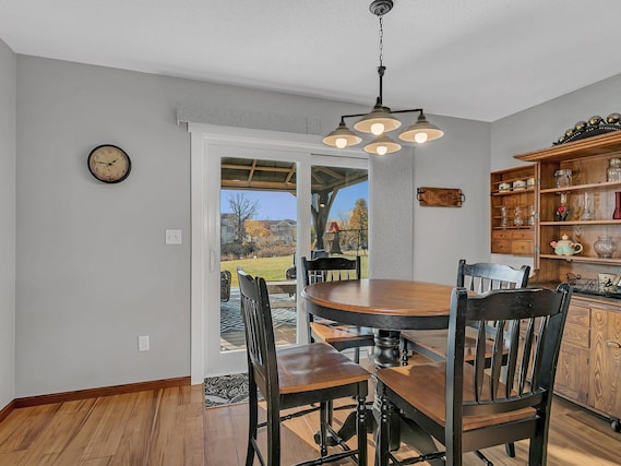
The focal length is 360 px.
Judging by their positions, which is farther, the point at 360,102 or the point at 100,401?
the point at 360,102

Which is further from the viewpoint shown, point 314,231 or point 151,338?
point 314,231

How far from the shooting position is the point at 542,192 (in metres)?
3.03

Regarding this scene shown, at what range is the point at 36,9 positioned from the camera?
6.53 ft

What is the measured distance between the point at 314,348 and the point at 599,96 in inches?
120

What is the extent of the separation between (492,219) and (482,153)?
730 mm

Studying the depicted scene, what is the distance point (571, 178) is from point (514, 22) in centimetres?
156

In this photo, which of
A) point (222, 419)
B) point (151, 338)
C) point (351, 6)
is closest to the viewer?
point (351, 6)

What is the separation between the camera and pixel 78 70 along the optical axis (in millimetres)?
2575

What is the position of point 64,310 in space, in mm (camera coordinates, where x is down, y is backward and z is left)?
(557, -2551, 1768)

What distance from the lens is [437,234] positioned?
3744 mm

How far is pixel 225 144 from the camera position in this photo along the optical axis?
3.03 m

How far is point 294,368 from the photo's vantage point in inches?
65.7

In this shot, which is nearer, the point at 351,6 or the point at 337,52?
the point at 351,6

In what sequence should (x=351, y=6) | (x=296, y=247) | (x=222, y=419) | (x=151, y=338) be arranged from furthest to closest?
(x=296, y=247), (x=151, y=338), (x=222, y=419), (x=351, y=6)

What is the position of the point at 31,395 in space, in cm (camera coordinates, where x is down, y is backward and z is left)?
(114, -247, 195)

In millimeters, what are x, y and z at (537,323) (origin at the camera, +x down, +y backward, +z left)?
(679, -2710, -1701)

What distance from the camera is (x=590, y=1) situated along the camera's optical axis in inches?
76.3

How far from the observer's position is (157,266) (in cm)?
277

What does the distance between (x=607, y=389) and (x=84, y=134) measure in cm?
392

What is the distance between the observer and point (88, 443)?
80.7 inches

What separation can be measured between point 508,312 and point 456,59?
212 cm

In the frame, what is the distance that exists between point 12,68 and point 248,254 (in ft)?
6.93
